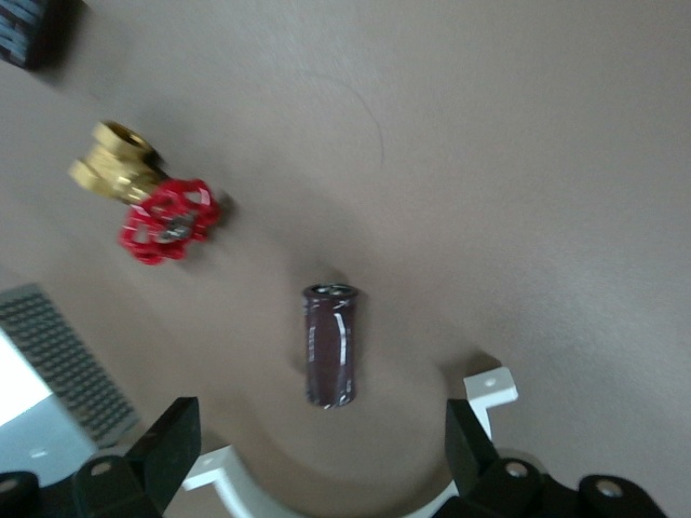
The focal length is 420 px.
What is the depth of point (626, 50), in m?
0.198
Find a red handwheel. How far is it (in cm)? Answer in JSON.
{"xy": [149, 203], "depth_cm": 18.9}
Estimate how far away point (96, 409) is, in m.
0.246
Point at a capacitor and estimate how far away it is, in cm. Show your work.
Pixel: (330, 345)
Endpoints: (330, 283), (330, 407)
Apparent size = 407 - 283 = 124 px
Actual size ≈ 6.8 cm
Depth = focal length × actual size / apparent size = 420 × 6.8 / 124 = 23.0 cm
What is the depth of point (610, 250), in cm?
21.7
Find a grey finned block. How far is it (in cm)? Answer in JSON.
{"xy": [65, 362], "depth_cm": 24.4}
